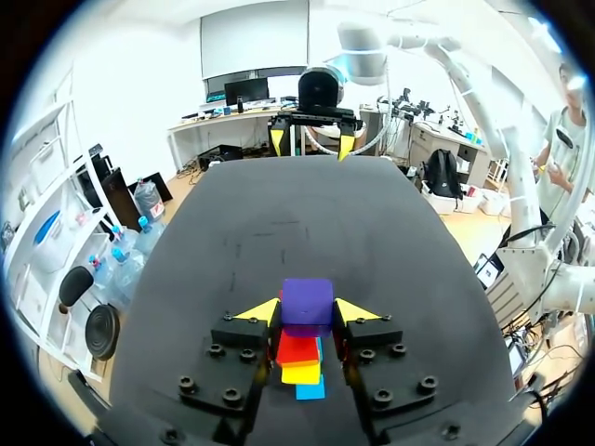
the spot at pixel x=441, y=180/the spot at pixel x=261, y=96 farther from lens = The spot at pixel x=261, y=96.
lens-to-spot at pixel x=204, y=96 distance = 2.40 m.
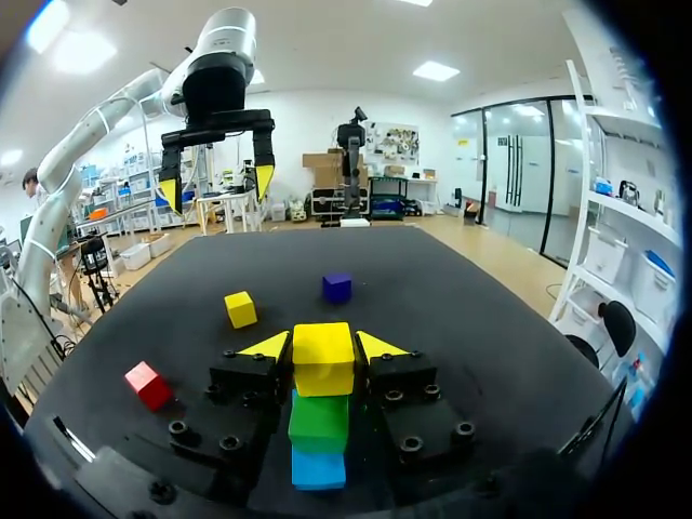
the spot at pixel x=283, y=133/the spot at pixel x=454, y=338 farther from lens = The spot at pixel x=283, y=133.
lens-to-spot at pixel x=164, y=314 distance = 0.26 m.
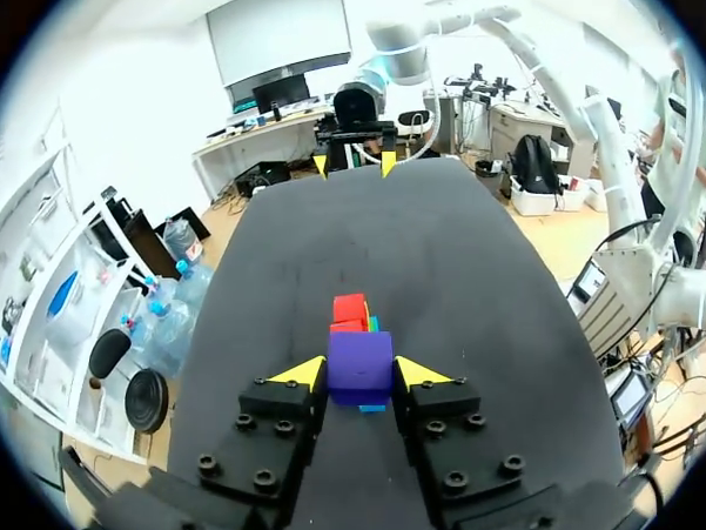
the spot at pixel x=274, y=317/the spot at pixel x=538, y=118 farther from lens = The spot at pixel x=538, y=118.
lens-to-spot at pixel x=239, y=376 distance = 0.33 m.
